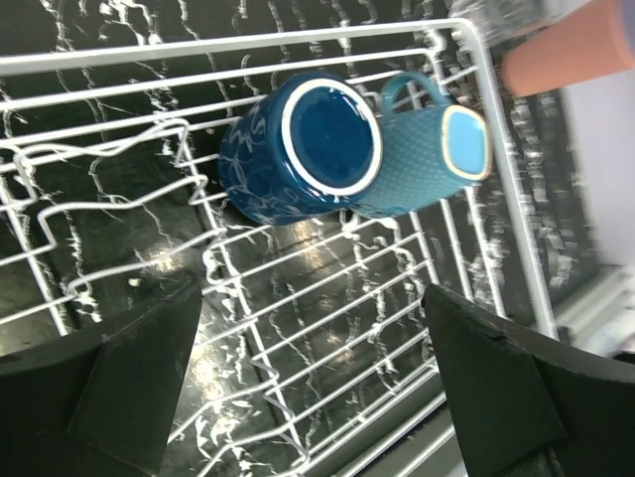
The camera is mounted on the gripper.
Which of the handle seen at column 398, row 81 or the light teal-blue cup seen at column 438, row 153 survives longer if the picture is cropped upward from its bottom?
Answer:
the handle
If the robot collected items in top-down order as shown in the photo, which of the light teal-blue cup seen at column 438, row 153 or the handle seen at column 398, row 81 would be collected later?
Answer:
the light teal-blue cup
To centre the light teal-blue cup seen at column 438, row 153 by extending the frame, which side should I extend, right or left?
Answer:
right
